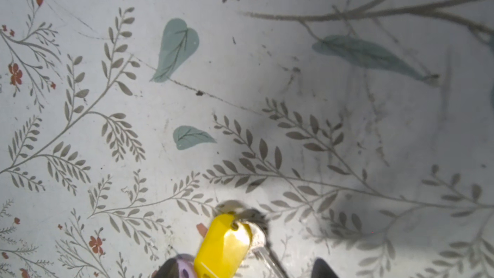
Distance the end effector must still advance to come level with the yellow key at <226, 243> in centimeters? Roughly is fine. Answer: approximately 2cm
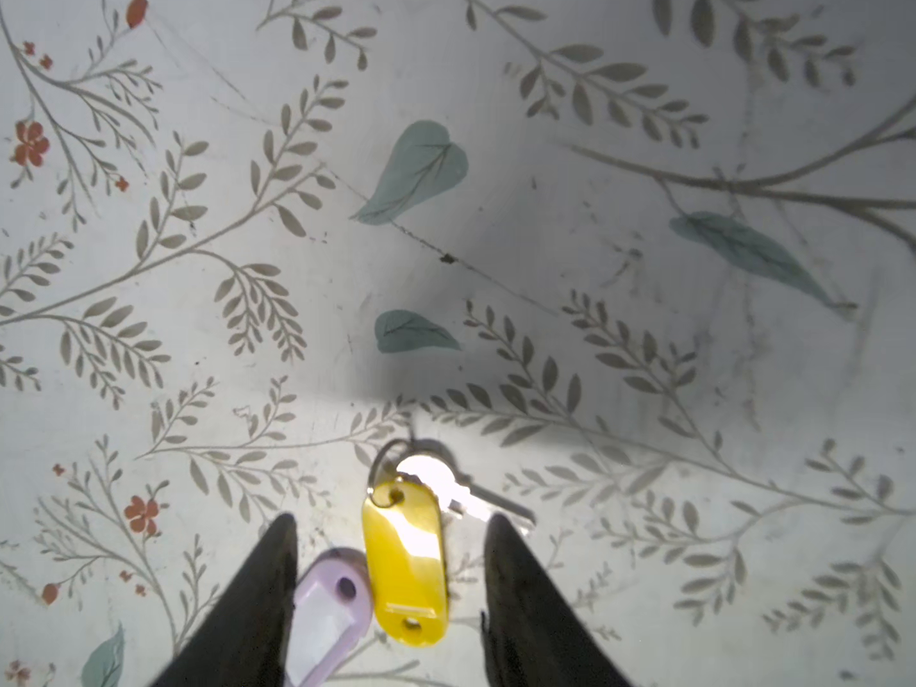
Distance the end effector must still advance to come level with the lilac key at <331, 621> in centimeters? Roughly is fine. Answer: approximately 1cm
